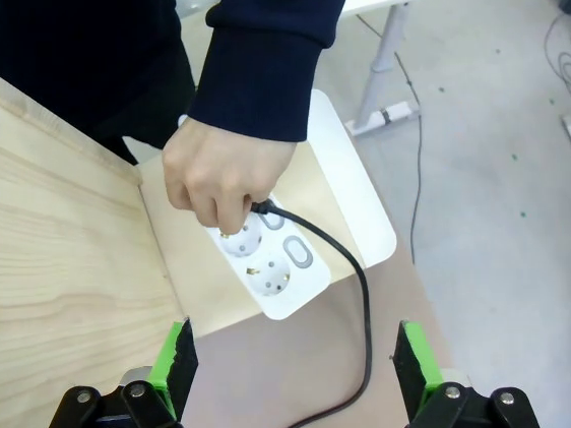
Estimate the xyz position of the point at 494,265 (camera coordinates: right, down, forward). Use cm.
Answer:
(82.4, 19.7, 128.2)

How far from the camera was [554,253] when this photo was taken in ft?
4.187

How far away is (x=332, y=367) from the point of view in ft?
1.274

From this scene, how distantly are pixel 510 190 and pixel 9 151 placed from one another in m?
1.601

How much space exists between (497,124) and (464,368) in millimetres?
1027

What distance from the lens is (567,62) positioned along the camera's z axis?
1.455 metres

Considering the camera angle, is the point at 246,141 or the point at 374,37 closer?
the point at 246,141

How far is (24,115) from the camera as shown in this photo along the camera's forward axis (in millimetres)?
190

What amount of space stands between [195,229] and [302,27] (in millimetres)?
230

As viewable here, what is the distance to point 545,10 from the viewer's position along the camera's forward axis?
1.531 metres

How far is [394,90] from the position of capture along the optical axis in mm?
1434

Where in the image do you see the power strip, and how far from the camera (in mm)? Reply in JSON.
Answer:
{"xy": [281, 272], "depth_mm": 317}

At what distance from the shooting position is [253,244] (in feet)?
1.058

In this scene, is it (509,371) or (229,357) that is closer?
(229,357)

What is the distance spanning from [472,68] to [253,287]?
161.5 cm

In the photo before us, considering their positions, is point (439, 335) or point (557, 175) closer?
point (439, 335)

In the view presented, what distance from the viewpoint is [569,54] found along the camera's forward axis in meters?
1.466

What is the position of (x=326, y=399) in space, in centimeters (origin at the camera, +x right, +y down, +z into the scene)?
(4.8, 21.1, 38.2)
